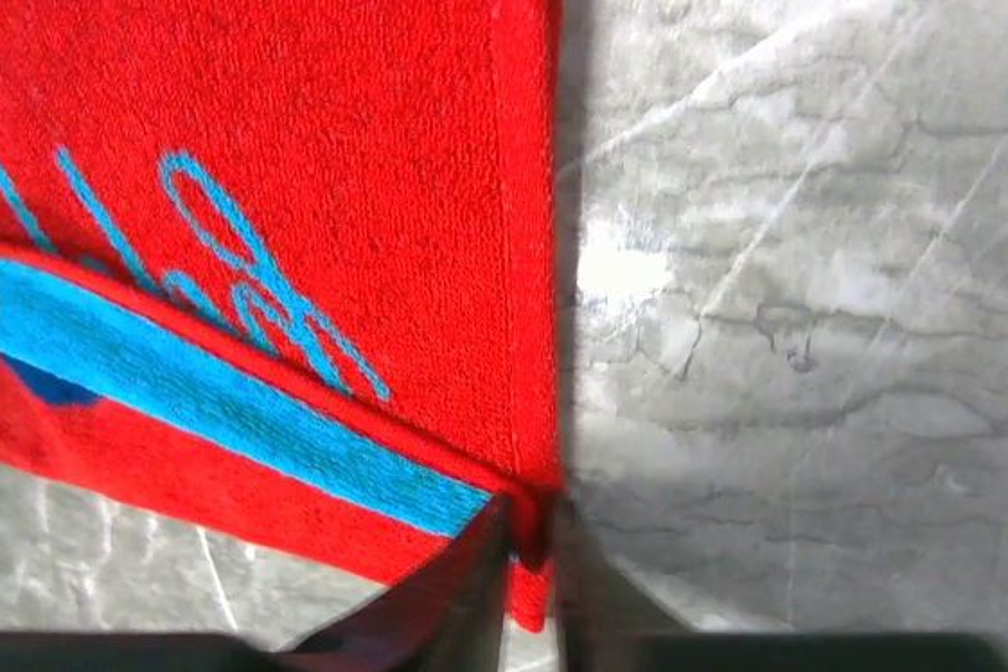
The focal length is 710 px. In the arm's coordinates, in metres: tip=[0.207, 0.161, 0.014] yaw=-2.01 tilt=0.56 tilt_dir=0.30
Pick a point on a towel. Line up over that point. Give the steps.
Towel: at (259, 223)
Going straight down, the gripper lands at: (533, 510)
Gap right in the image ≈ -0.062 m
Gap up in the image ≈ 0.056 m
Image right, in the arm's axes = (cos(yaw), sin(yaw)) = (cos(-2.01), sin(-2.01)) = (-0.425, -0.905)
Image up, in the arm's axes = (-sin(yaw), cos(yaw)) = (0.905, -0.425)
Move = gap right × image right + gap up × image up = -0.062 × (-0.425, -0.905) + 0.056 × (0.905, -0.425) = (0.077, 0.032) m
New position = tip + move = (0.207, 0.161) + (0.077, 0.032) = (0.284, 0.193) m
Distance to move = √(0.077² + 0.032²) = 0.083 m
Lined up before the move (within 0.02 m)? 0.083 ≥ 0.02, so no
